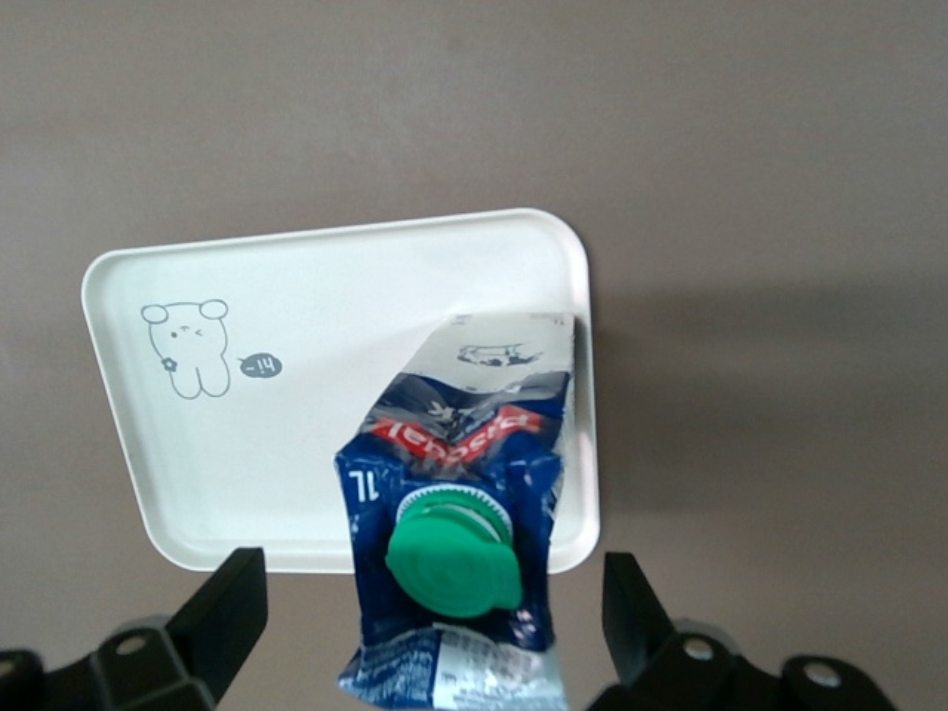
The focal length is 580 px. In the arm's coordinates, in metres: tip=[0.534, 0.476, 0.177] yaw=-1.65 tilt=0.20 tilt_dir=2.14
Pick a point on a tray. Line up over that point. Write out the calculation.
Tray: pixel (248, 351)
Going straight down, the gripper lands at: (439, 566)
Gap right in the image ≈ -0.156 m
Gap up in the image ≈ 0.019 m
Image right, in the arm's axes = (cos(yaw), sin(yaw)) = (cos(-1.65), sin(-1.65)) = (-0.079, -0.997)
Image up, in the arm's axes = (-sin(yaw), cos(yaw)) = (0.997, -0.079)
Move = gap right * image right + gap up * image up = -0.156 * (-0.079, -0.997) + 0.019 * (0.997, -0.079) = (0.031, 0.154) m
Target = tip + move = (0.534, 0.476) + (0.031, 0.154) = (0.565, 0.630) m
Distance to move = sqrt(0.031^2 + 0.154^2) = 0.157 m
Lined up to begin with (within 0.02 m)? 0.157 >= 0.02, so no
